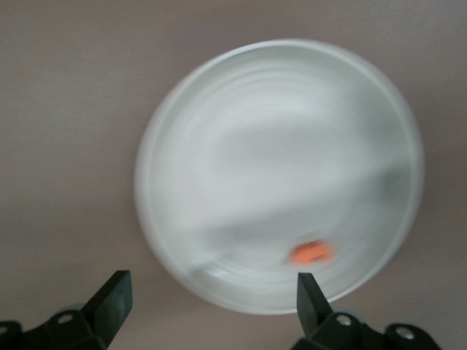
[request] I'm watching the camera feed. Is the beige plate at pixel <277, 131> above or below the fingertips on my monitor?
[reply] Above
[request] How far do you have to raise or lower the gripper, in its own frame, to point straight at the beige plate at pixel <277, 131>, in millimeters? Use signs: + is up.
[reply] 87
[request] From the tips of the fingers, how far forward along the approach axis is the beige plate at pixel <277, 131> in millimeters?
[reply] 55
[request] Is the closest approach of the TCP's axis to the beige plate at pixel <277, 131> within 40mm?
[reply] No
